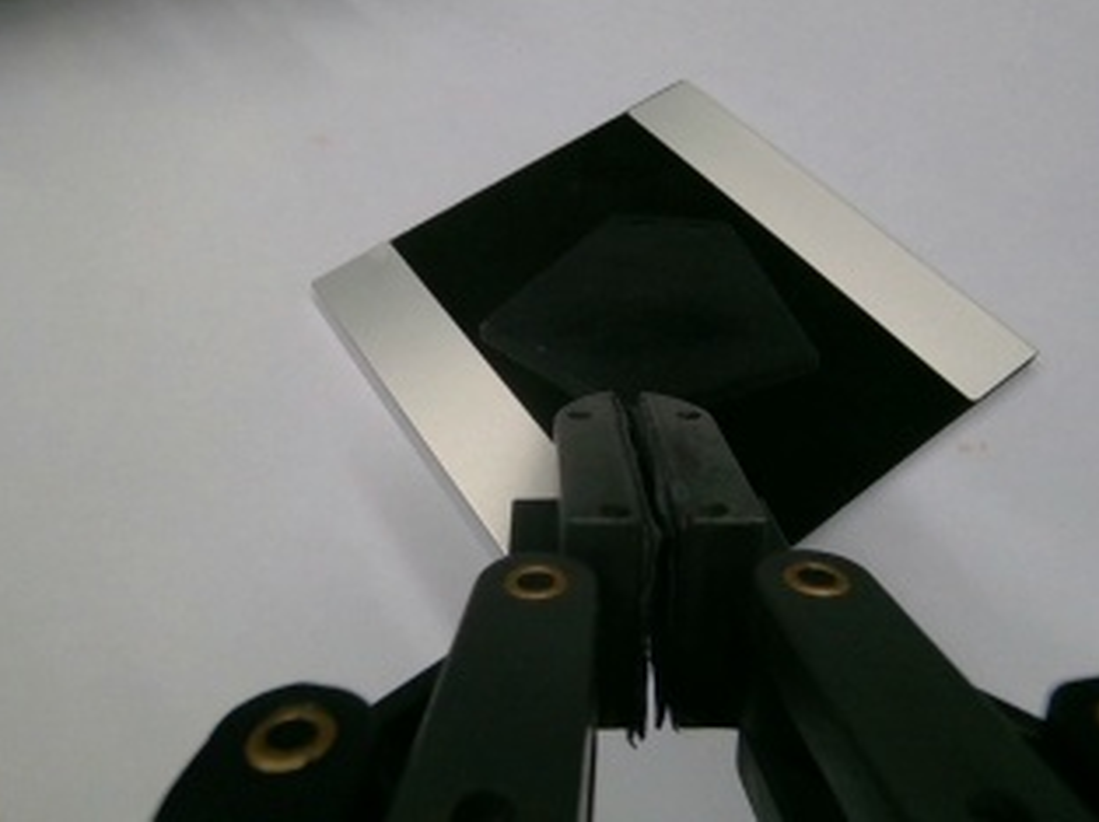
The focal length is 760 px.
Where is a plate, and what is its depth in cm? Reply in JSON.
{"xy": [663, 299], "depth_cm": 23.7}
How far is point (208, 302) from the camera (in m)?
0.25
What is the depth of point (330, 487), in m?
0.22
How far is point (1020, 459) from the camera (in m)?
0.21
